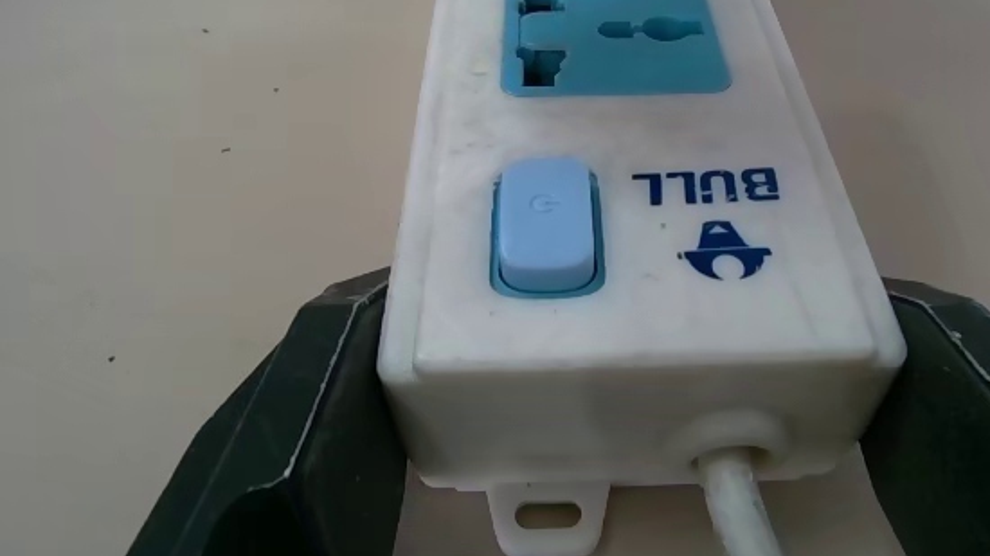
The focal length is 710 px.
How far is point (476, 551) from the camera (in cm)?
9.5
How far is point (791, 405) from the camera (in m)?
0.075
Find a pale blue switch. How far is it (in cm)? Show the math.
Pixel: (546, 218)
Edges: (497, 224), (593, 224)
Apparent span = 593 - 497 = 96 px
Actual span ≈ 1.0 cm
Distance = focal length · actual span / apparent span = 710 · 1.0 / 96 = 7.4 cm
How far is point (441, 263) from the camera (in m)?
0.076
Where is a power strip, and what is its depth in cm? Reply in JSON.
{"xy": [638, 290], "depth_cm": 7.5}
